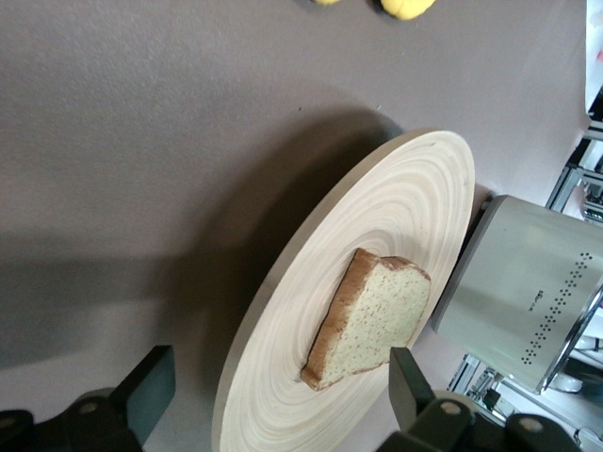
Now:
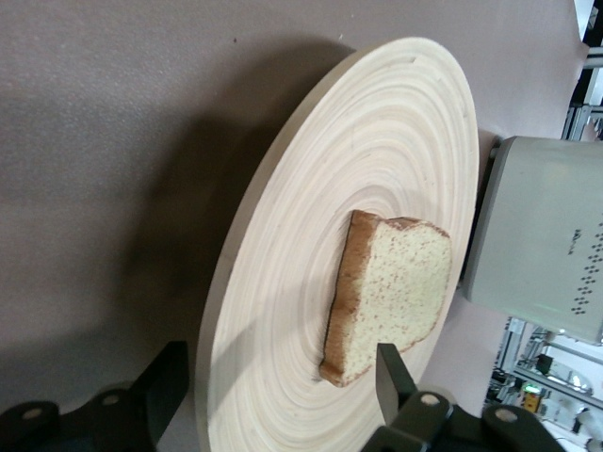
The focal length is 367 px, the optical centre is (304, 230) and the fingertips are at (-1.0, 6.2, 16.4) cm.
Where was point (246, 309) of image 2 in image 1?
[266, 321]
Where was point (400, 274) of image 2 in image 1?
[384, 305]
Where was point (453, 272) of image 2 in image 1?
[427, 309]
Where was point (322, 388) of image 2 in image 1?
[300, 388]
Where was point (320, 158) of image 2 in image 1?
[345, 211]
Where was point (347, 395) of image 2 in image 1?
[317, 398]
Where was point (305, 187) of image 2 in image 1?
[328, 231]
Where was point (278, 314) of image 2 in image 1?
[283, 324]
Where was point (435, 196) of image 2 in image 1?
[426, 242]
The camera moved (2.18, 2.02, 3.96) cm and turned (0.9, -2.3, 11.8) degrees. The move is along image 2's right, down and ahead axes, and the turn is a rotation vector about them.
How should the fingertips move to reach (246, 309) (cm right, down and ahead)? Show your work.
Match in image 1: (266, 321)
Lens distortion: small
With the camera's turn undone = (266, 321) rotated by (-0.9, 2.3, -11.8) degrees = (301, 331)
Disparity in x = 301 - 246 = 55 px
Pixels from centre = 301 - 304 = -3 px
Depth = (focal length · move right - pixels from centre · move ahead) / disparity = (367 · 2.18 - (-3) · 3.96) / 55 = (800.06 - (-11.88)) / 55 = 811.94 / 55 = 14.8 cm
Right of the camera = (x - centre x) · depth / focal length = (246 - 304) · 14.8 / 367 = -2.3 cm
Down from the camera = (y - centre y) · depth / focal length = (309 - 230) · 14.8 / 367 = 3.2 cm
From the fingertips = (right, down, depth) - fingertips = (-2.3, 3.2, 14.8) - (-1.0, 6.2, 16.4) = (-1.3, -3.0, -1.6) cm
Would closing now pinch that exact spot? no
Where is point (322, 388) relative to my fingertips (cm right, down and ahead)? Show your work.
Match in image 1: (300, 388)
Lens distortion: small
With the camera's turn undone = (300, 388) rotated by (-0.9, 2.3, -11.8) degrees = (348, 391)
Disparity in x = 348 - 322 = 26 px
Pixels from centre = 348 - 304 = 44 px
Depth = (focal length · move right - pixels from centre · move ahead) / disparity = (367 · 2.18 - 44 · 3.96) / 26 = (800.06 - 174.24) / 26 = 625.82 / 26 = 24.1 cm
Right of the camera = (x - centre x) · depth / focal length = (322 - 304) · 24.1 / 367 = 1.2 cm
Down from the camera = (y - centre y) · depth / focal length = (388 - 230) · 24.1 / 367 = 10.4 cm
From the fingertips = (right, down, depth) - fingertips = (1.2, 10.4, 24.1) - (-1.0, 6.2, 16.4) = (2.2, 4.2, 7.7) cm
Would closing now pinch that exact spot? no
